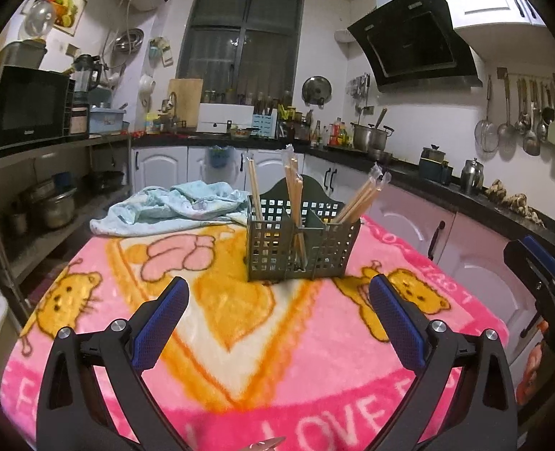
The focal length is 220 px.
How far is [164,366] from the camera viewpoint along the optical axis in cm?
17.7

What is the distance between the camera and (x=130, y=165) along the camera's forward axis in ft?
4.096

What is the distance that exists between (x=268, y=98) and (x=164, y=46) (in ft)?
3.790

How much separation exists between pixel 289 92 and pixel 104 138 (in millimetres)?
1649

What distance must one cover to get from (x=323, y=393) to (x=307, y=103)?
2.183m

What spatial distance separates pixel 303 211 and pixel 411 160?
1223mm

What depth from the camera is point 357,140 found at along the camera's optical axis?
1245mm

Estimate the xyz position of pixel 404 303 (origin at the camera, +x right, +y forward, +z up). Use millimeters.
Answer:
(55, 80, -34)

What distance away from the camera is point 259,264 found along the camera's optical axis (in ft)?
1.115

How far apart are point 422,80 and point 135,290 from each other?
1.592m

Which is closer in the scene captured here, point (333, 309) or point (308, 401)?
point (308, 401)

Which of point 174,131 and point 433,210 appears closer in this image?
point 433,210

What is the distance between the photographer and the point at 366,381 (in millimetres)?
186

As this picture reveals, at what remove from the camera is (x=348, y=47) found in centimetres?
169.6

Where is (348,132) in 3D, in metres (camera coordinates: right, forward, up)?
(0.655, 1.839, 0.845)

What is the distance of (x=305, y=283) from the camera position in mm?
357

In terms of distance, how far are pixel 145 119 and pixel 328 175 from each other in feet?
5.364

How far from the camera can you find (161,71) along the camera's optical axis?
1.456m

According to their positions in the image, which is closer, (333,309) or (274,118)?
(333,309)

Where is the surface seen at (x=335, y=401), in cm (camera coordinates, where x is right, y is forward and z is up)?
(5.9, 16.5, -17.8)

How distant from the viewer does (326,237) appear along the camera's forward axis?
1.119 feet

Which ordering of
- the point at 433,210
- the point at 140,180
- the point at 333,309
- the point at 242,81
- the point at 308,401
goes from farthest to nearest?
the point at 242,81 → the point at 140,180 → the point at 433,210 → the point at 333,309 → the point at 308,401

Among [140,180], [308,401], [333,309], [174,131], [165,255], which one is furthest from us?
[174,131]
